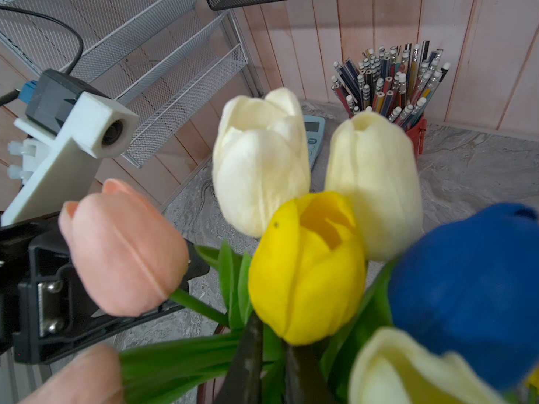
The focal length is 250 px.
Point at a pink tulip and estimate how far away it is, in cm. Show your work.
Position in the image: (128, 249)
Edges: (96, 193), (157, 305)
Apparent span = sqrt((157 - 96)^2 + (305 - 193)^2) = 128 px
Real span ≈ 4.3 cm
Distance from the camera = focal length * real span / apparent span = 250 * 4.3 / 128 = 8.4 cm
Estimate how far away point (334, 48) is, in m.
0.519
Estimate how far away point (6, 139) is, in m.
0.417
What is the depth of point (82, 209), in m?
0.083
